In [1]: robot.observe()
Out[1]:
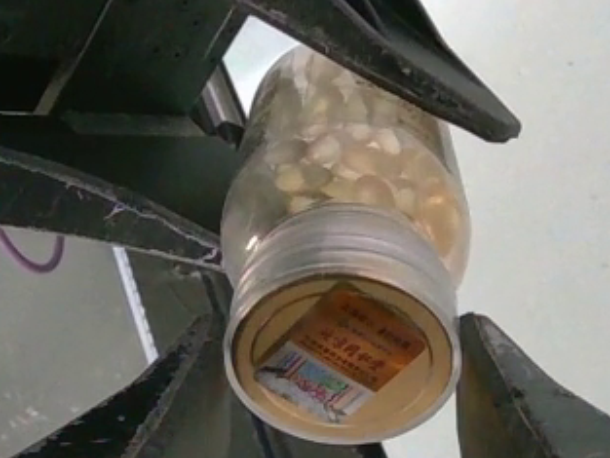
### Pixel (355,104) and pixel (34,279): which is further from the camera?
Pixel (34,279).

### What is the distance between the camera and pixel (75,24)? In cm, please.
18.9 cm.

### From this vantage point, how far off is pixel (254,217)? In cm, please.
15.2 cm.

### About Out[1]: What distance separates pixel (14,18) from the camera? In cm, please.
17.7 cm.

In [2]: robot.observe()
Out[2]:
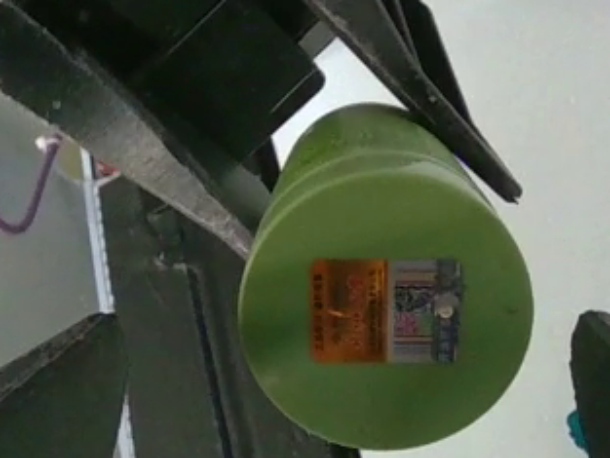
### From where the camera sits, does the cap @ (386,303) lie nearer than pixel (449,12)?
Yes.

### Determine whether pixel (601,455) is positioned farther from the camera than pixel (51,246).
No.

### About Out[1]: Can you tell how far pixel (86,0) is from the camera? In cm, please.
18.6 cm.

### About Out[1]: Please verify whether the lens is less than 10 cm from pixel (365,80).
No.

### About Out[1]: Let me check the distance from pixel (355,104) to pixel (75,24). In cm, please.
6.7 cm.

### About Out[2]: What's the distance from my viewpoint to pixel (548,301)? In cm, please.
41.0 cm.

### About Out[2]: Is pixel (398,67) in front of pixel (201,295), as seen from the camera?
Yes.

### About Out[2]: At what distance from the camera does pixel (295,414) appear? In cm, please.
14.1 cm.

